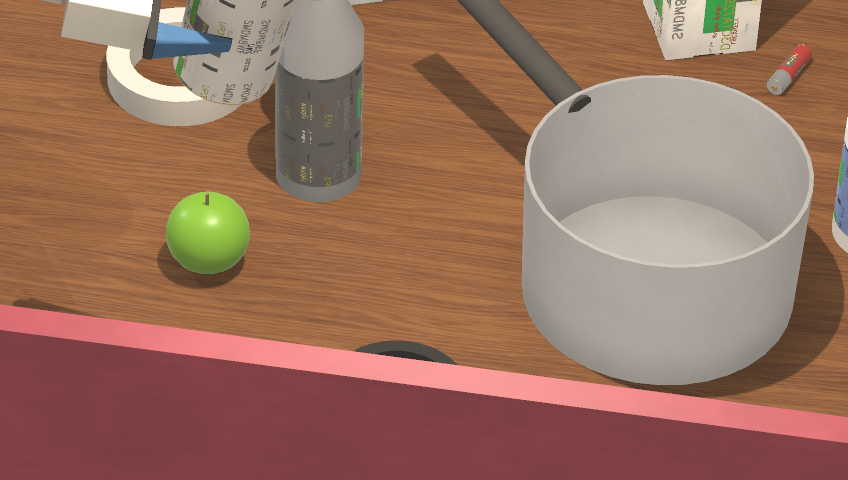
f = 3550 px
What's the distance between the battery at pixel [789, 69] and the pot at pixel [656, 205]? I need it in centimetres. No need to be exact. roughly 18 centimetres
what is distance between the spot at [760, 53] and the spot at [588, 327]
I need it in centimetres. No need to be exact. Somewhere around 38 centimetres.
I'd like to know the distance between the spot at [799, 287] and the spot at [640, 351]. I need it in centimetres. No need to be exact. Roughly 16 centimetres.
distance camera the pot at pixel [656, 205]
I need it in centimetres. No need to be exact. That's 259 centimetres.
